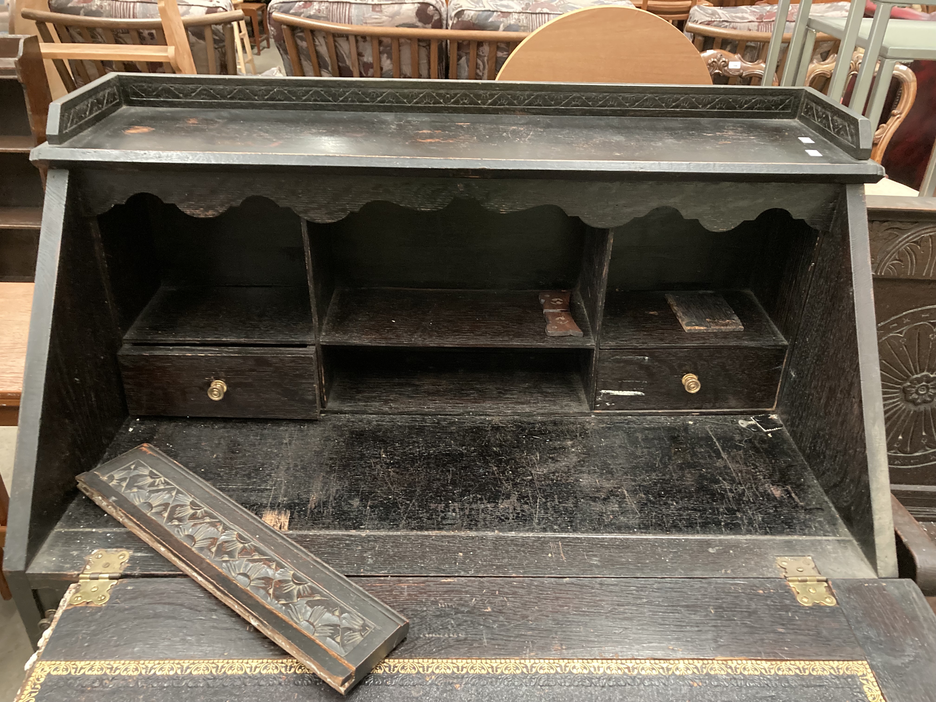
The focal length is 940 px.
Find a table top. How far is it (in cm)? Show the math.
Pixel: (459, 126)
Endpoints: (52, 120), (865, 133)
Span in the image = √((865 − 52)² + (133 − 120)²) = 813 px
Physical span ≈ 87.0 cm
Distance from the camera = focal length × physical span / span in the image = 940 × 87.0 / 813 = 100.6 cm
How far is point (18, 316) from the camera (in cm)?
126.1
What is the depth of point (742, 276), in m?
1.15
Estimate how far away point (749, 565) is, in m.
0.87
